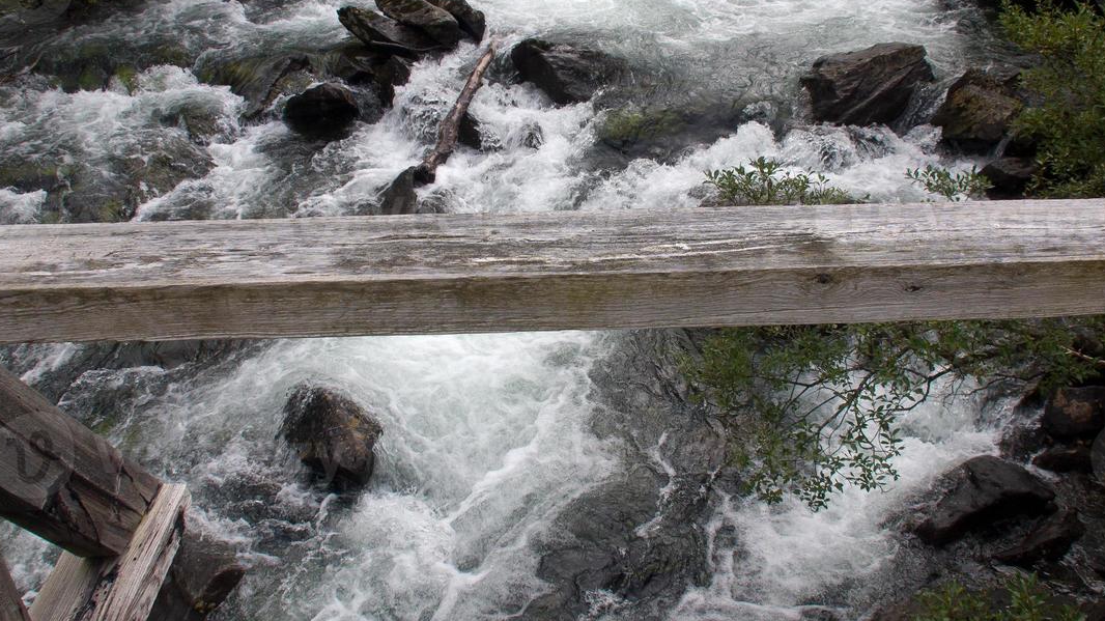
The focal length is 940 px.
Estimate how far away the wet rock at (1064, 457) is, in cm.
538.3
